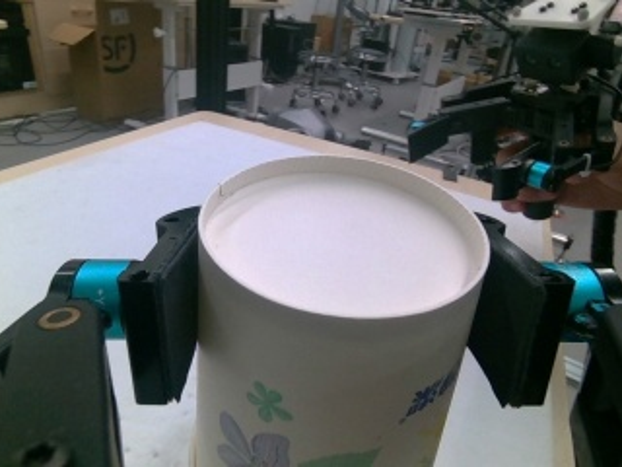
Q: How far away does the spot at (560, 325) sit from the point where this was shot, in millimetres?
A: 76 mm
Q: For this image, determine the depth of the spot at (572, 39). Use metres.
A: 0.267 m
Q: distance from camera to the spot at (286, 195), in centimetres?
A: 9.9 cm
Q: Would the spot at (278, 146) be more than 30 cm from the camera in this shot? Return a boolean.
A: true
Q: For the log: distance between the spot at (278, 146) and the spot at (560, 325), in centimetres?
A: 55.2 cm
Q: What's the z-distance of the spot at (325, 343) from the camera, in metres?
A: 0.071 m
